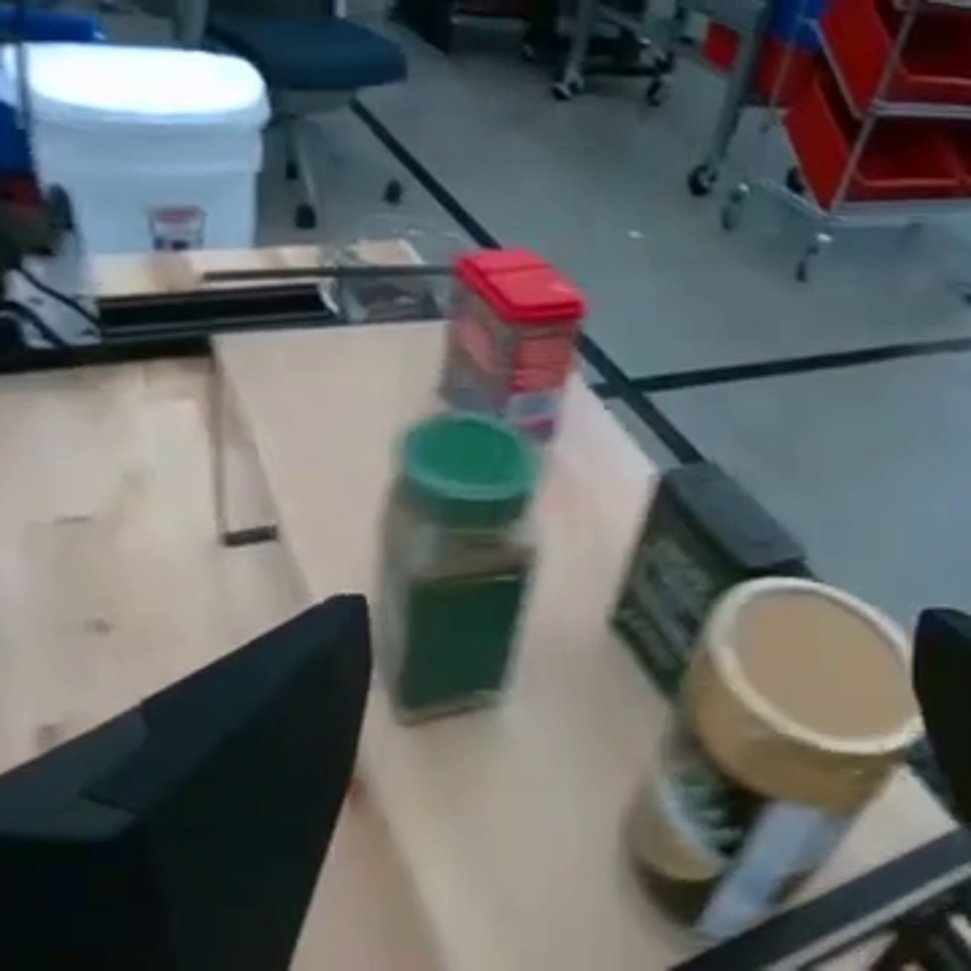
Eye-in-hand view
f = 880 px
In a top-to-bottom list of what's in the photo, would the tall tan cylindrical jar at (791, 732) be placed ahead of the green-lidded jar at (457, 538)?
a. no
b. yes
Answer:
a
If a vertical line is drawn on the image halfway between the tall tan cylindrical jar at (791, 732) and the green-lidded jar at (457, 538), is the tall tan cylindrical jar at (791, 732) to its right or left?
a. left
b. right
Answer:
b
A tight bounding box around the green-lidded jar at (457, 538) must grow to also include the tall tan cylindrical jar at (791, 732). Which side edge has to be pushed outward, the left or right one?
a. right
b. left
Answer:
a
